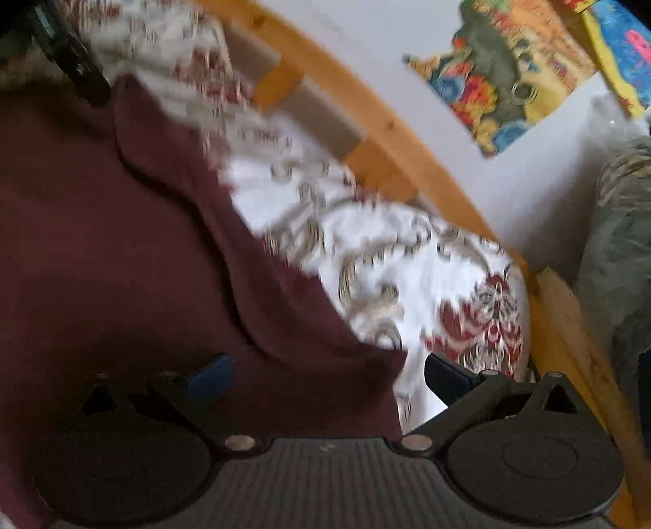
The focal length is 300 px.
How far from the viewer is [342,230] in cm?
30.8

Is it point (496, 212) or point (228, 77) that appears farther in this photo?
point (496, 212)

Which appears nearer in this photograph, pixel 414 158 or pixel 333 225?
pixel 333 225

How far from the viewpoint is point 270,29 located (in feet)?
1.13

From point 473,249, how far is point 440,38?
376 mm

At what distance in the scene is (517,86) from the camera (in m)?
0.37

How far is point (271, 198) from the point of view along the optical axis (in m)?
0.27

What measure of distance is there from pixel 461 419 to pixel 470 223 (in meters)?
0.45

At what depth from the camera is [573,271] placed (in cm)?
49.2

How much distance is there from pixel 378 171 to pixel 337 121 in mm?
105

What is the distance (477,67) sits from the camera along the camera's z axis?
37.5 cm

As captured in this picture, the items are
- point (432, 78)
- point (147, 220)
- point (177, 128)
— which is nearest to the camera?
point (147, 220)

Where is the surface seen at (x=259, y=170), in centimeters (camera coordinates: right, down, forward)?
(-7.2, -11.7, 29.5)

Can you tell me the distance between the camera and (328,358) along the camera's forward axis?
0.20 meters

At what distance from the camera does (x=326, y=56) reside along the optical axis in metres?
0.36

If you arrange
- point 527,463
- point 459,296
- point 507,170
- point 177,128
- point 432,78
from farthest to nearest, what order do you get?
point 507,170 → point 432,78 → point 459,296 → point 177,128 → point 527,463

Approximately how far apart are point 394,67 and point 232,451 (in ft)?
1.79

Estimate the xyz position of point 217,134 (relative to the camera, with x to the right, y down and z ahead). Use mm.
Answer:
(-125, -167, 295)

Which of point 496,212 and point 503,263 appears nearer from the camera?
point 503,263

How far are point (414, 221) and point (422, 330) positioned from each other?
0.17m

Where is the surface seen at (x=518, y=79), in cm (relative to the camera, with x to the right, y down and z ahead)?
(33.7, -36.0, 36.4)

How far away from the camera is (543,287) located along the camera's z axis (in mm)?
449

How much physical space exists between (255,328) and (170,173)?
0.14 m
